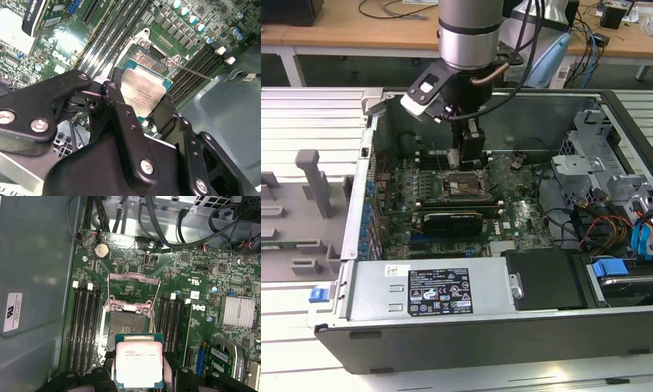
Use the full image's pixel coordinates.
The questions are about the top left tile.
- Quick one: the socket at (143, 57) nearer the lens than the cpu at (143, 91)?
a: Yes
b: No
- b
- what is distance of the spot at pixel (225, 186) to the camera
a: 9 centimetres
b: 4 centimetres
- a
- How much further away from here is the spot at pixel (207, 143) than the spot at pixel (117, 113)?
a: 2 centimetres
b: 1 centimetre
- a
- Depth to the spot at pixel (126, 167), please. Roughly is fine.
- 6 centimetres
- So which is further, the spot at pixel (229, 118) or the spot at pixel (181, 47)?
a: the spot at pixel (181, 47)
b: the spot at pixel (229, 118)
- a
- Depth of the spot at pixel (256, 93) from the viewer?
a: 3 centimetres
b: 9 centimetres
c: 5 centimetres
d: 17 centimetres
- d
